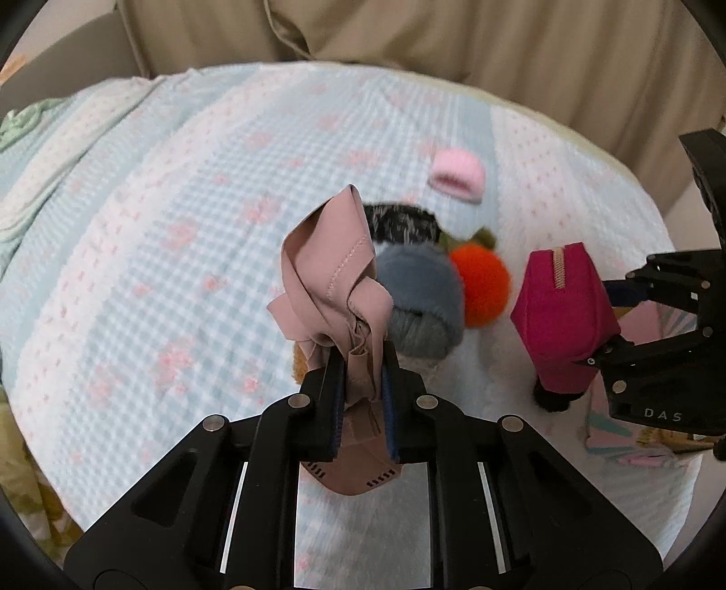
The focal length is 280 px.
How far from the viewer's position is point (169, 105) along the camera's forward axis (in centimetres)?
47.2

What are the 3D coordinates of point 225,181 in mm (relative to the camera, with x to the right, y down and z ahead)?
(-181, -131, 319)

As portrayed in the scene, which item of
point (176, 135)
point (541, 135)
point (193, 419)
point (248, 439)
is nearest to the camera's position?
point (248, 439)

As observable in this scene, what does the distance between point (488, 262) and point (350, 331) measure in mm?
173

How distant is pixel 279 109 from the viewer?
1.389ft

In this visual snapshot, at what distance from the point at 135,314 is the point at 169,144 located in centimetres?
34.6

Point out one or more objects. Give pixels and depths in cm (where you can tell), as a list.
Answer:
- dusty-pink crumpled cloth (336, 282): 9.8 cm
- pink knitted band (457, 174)
- blue-grey fluffy roll (418, 290): 17.9 cm
- orange fuzzy ball (483, 282): 21.9 cm

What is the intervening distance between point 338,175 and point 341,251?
0.261 m

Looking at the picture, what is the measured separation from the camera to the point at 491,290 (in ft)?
0.723

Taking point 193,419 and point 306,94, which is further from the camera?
point 306,94

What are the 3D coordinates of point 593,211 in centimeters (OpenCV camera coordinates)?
(39.4, -11.9, 34.3)

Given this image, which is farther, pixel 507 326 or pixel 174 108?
pixel 174 108

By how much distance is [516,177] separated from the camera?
359 millimetres

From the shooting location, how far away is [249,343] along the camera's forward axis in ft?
0.725

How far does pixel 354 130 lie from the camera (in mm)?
388

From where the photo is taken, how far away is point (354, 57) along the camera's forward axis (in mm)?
568

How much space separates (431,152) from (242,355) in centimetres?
35.5

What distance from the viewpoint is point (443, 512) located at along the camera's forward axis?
38 mm
